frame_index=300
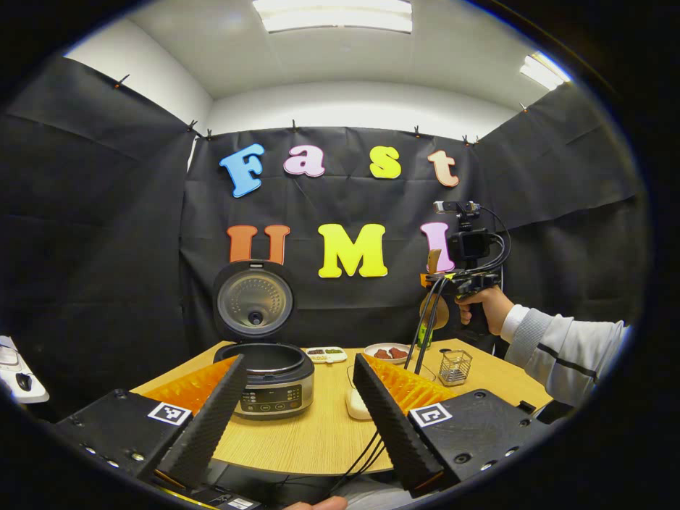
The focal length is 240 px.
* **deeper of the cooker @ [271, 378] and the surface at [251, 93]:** the surface at [251, 93]
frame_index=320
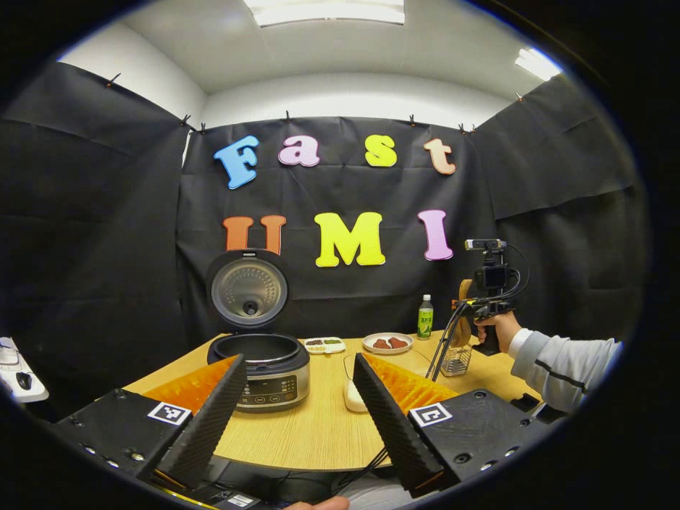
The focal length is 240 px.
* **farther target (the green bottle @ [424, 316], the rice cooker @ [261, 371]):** the green bottle
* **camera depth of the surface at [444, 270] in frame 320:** 1138 millimeters
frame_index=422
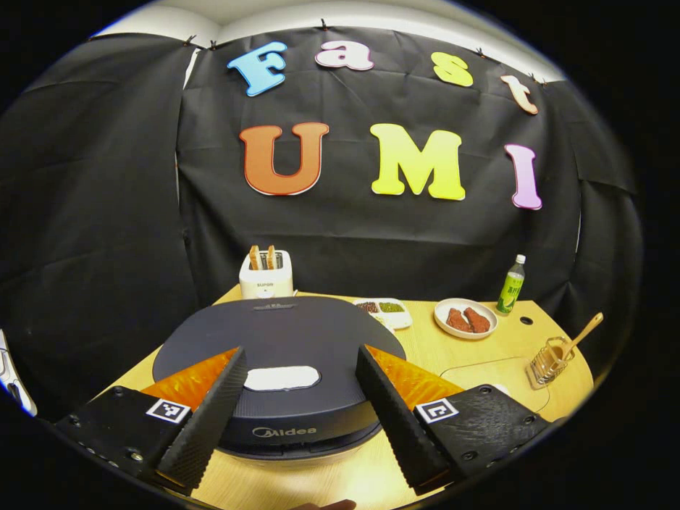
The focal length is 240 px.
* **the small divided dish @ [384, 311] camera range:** 650 millimeters
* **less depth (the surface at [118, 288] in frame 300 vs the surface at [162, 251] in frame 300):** the surface at [118, 288] in frame 300
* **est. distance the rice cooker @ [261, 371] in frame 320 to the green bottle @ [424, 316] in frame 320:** 749 millimeters
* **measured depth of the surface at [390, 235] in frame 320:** 1175 millimeters
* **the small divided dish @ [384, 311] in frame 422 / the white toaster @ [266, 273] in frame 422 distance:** 357 millimeters
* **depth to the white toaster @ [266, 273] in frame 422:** 549 millimeters
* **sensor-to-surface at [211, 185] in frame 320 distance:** 1129 millimeters
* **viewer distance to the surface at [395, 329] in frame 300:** 1093 millimeters
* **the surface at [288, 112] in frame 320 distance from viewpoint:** 1268 millimeters
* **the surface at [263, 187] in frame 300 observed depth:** 1206 millimeters
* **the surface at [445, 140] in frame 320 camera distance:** 1228 millimeters
